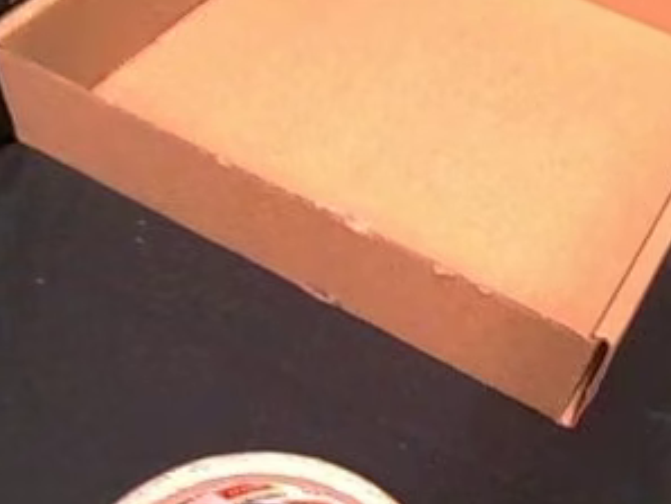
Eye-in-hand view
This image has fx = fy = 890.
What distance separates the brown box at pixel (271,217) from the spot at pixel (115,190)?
~6.4 cm
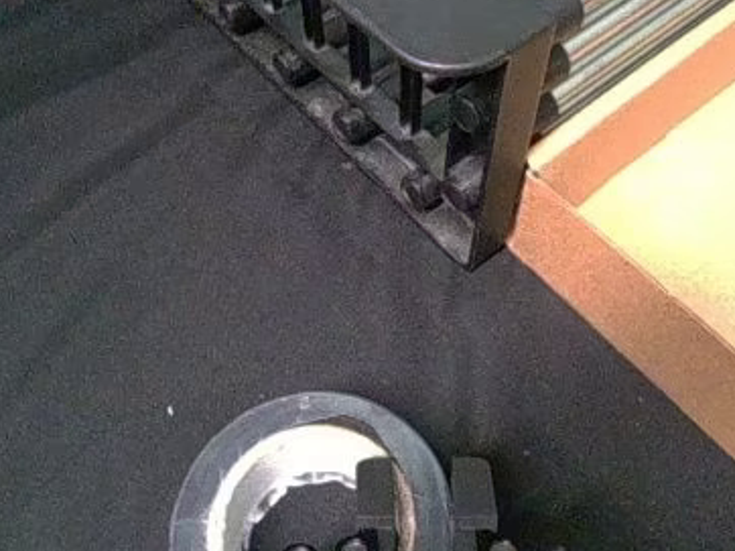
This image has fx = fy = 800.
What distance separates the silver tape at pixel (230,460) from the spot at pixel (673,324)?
~10.6 cm
